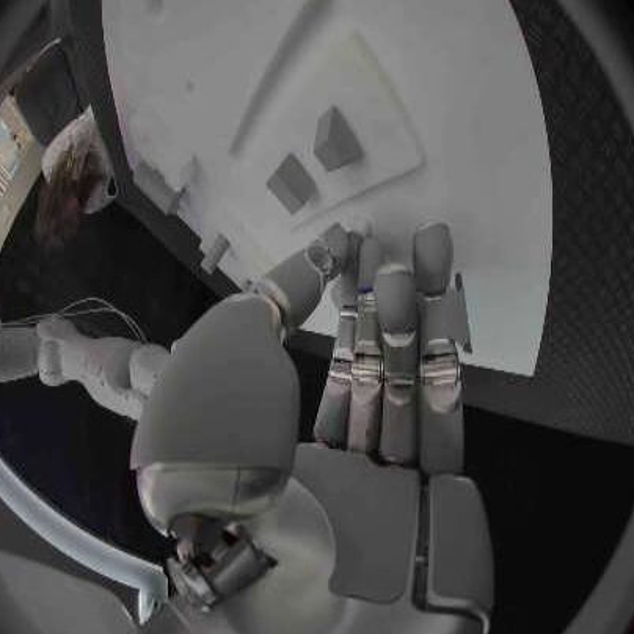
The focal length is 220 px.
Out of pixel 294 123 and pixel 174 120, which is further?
pixel 174 120

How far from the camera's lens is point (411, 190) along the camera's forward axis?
92 mm

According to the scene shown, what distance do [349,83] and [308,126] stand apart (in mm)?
28

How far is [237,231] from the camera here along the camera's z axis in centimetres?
21.2

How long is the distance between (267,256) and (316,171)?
0.408 feet

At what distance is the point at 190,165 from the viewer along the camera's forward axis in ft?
0.490

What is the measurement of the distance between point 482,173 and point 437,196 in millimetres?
24

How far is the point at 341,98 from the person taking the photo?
6.9 cm

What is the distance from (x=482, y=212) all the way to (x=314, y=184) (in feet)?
0.283

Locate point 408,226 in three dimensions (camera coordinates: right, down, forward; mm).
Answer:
(50, -39, 108)

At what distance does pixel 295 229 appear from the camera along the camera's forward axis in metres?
0.161

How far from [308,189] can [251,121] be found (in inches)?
1.87

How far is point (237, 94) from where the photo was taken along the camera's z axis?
0.088 meters

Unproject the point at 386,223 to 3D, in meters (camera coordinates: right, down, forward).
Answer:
(0.040, -0.043, 0.115)

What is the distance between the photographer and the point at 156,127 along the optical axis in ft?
0.414

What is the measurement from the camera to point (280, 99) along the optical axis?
0.278 ft

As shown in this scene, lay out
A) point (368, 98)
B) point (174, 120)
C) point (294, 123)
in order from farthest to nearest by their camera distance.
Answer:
1. point (174, 120)
2. point (294, 123)
3. point (368, 98)

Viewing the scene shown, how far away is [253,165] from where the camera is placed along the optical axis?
126 millimetres

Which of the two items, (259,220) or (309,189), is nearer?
(309,189)

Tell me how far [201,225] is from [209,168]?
121mm

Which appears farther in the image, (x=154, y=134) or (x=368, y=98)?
(x=154, y=134)

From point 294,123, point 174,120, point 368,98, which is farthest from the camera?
point 174,120

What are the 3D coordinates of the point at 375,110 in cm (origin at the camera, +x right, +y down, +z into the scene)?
(2.3, -6.4, 6.7)
